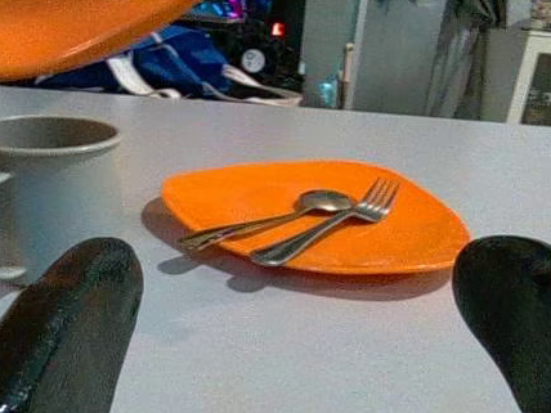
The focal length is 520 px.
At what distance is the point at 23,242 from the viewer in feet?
0.859

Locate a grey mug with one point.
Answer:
(34, 191)

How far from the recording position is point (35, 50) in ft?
0.560

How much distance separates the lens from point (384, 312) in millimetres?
285

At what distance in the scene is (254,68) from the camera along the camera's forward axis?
3.540 feet

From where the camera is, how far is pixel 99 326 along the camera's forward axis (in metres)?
0.077

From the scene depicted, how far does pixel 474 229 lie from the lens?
402 millimetres

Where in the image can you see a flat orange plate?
(316, 220)

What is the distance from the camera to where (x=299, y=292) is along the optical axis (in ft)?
0.970

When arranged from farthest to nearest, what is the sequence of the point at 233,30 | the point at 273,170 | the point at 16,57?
the point at 233,30 > the point at 273,170 > the point at 16,57

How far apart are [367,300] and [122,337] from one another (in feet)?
0.726

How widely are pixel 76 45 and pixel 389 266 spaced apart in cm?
20.2

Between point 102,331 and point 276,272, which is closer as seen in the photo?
point 102,331

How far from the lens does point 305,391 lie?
0.723 feet

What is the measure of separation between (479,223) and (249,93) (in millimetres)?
618

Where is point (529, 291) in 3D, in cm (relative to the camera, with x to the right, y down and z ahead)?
(4.0, 1.3, 8.2)

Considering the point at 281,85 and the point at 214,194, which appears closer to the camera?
the point at 214,194

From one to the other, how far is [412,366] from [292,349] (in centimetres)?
5.7

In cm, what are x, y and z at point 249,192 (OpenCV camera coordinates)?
(-2.2, -1.1, 42.9)
